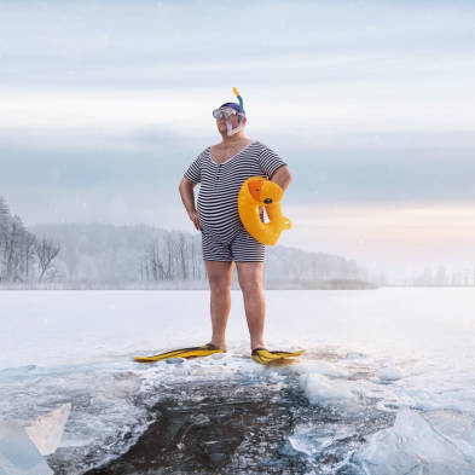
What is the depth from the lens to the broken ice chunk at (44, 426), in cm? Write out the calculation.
Opposite edges: (27, 434), (71, 403)
Physical size across the line of sight ≈ 18.1 cm
Apparent size = √((71 - 27)² + (434 - 403)²) = 54 px
Focal length ≈ 540 px
Depth = focal length · physical size / apparent size = 540 · 18.1 / 54 = 181.0 cm
